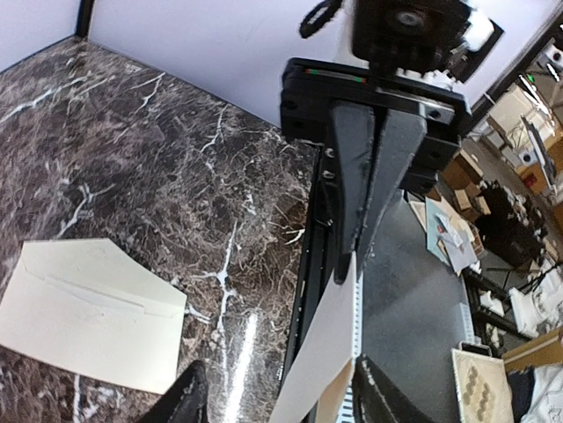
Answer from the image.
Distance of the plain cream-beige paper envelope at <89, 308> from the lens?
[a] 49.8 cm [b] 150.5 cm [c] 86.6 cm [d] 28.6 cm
d
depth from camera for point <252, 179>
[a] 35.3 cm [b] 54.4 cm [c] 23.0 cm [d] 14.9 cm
b
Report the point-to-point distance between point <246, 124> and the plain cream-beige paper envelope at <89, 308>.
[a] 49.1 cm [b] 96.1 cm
a
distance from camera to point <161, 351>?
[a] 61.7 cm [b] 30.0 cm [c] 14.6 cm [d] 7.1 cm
b
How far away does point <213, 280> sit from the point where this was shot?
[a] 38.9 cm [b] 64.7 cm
a
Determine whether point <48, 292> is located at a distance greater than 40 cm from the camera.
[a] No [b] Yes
a
